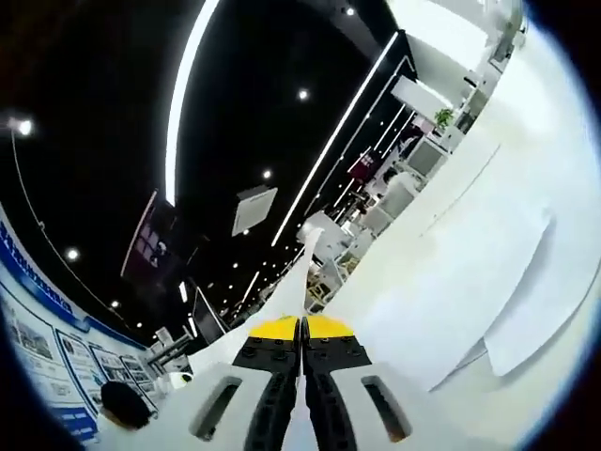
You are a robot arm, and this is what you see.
**Question:** Estimate the real-world distance between the spot at (157, 235) and the spot at (226, 69). Use centimeters.
**Answer:** Approximately 214.8 cm

**Question:** In terms of distance to the camera, which is greater: the spot at (346, 283) or the spot at (419, 142)?
**Answer:** The spot at (419, 142)

**Question:** Give me the range from the camera to the spot at (266, 184). Use centimeters.
**Answer:** Approximately 397.6 cm

**Question:** The spot at (391, 337) and the spot at (157, 235): which one is nearer to the camera?
**Answer:** The spot at (391, 337)

